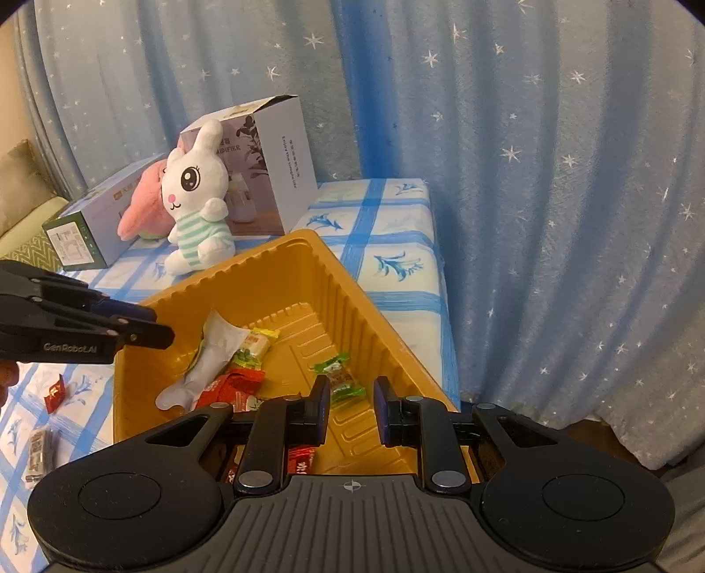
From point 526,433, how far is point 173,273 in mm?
441

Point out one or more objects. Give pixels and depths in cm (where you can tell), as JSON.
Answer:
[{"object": "long white-and-green packet", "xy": [212, 352], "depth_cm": 27.7}, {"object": "orange plastic tray", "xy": [353, 282]}, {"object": "green-ended candy", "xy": [339, 377], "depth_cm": 25.1}, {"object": "white bunny plush", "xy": [198, 198], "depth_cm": 35.4}, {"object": "red candy", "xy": [55, 389]}, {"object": "dark packet", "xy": [40, 449]}]

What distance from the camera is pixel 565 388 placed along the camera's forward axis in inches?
28.95

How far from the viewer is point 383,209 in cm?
47.4

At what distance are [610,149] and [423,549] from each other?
545 millimetres

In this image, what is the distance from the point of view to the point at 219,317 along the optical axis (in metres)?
0.30

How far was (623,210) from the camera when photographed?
0.41 meters

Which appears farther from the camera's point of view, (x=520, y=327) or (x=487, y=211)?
(x=520, y=327)

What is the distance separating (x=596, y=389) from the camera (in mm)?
703

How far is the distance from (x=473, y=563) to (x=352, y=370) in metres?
0.23

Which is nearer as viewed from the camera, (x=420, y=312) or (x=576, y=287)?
(x=420, y=312)

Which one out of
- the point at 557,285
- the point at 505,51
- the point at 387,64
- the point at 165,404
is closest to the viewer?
the point at 165,404

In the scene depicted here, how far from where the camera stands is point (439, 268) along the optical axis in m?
0.38

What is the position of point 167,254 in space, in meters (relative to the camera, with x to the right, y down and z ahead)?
(-0.306, -0.085, 0.486)

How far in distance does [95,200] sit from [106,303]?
419mm

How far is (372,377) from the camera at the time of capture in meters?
0.23

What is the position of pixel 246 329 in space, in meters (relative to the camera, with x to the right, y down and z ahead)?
(-0.107, 0.024, 0.325)

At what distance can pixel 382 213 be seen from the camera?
465 mm
